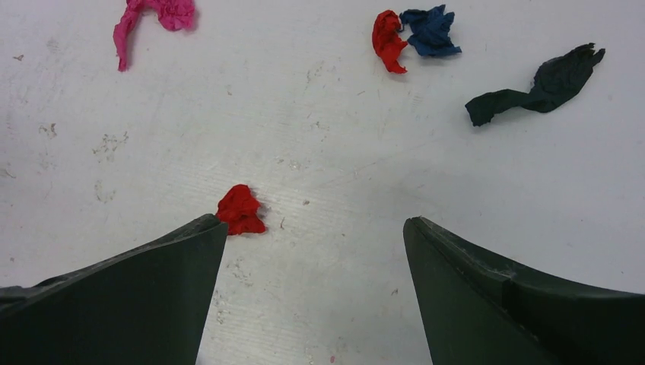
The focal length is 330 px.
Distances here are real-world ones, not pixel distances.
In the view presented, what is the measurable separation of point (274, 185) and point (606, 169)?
289mm

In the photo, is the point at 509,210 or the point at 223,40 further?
the point at 223,40

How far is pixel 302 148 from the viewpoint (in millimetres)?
305

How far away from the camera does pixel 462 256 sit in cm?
9.3

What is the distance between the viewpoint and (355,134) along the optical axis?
30.4 centimetres

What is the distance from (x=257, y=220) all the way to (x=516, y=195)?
22.4 centimetres

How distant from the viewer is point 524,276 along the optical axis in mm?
77

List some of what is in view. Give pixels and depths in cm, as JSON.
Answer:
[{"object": "black scrap", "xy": [543, 87], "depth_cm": 28.8}]

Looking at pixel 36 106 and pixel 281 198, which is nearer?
pixel 281 198

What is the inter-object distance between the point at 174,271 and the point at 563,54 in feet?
1.213

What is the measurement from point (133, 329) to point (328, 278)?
0.711 ft

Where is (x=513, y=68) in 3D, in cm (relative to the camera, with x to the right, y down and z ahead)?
(18.0, -10.5, 30.5)

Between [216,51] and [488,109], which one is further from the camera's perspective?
[216,51]

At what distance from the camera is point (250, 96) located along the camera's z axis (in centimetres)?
32.0

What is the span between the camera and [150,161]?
0.314 m

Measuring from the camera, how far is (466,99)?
303 millimetres

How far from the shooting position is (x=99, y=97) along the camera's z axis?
332 mm

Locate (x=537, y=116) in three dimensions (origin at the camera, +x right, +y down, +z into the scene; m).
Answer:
(0.196, -0.059, 0.294)
